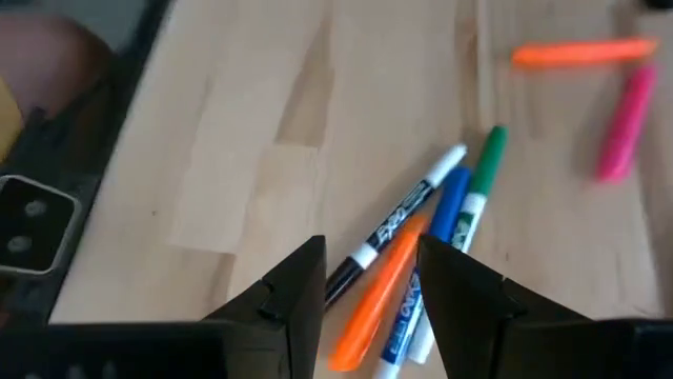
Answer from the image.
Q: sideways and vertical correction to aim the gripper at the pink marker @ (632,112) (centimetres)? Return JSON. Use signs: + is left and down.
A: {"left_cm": -16.0, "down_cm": -2.8}
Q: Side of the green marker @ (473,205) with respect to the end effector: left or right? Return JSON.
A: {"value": "right"}
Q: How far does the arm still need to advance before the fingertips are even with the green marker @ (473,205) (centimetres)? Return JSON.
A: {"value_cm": 7.1}
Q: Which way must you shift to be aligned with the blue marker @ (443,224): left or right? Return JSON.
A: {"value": "right"}
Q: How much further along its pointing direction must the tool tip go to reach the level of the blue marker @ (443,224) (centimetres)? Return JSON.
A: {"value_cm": 6.5}
